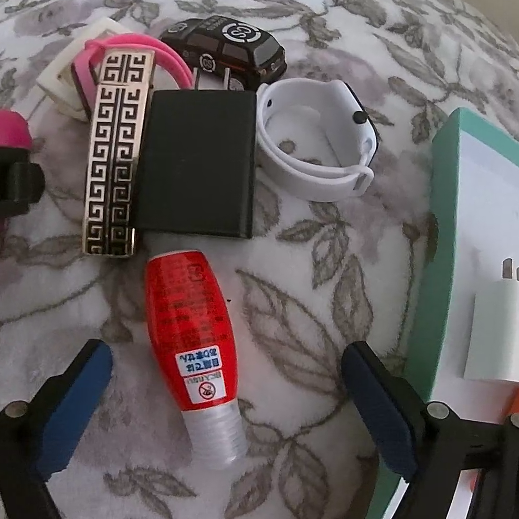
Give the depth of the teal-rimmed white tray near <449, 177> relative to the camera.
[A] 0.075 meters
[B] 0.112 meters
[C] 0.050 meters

[B] 0.112 meters

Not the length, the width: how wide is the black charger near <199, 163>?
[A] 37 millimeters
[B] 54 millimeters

[A] 37 millimeters

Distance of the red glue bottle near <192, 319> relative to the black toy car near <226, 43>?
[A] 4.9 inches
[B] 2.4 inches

[A] 4.9 inches

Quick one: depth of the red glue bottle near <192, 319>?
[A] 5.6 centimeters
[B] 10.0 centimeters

[B] 10.0 centimeters

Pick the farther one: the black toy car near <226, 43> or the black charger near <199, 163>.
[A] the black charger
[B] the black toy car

[B] the black toy car

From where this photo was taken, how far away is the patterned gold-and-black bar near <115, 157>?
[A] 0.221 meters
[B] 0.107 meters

[B] 0.107 meters

